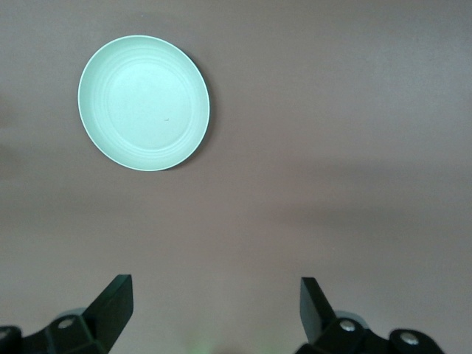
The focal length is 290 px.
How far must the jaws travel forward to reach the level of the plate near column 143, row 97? 14.1 in
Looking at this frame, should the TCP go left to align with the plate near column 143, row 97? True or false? true
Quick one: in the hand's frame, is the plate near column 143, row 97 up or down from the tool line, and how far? up 6.3 in
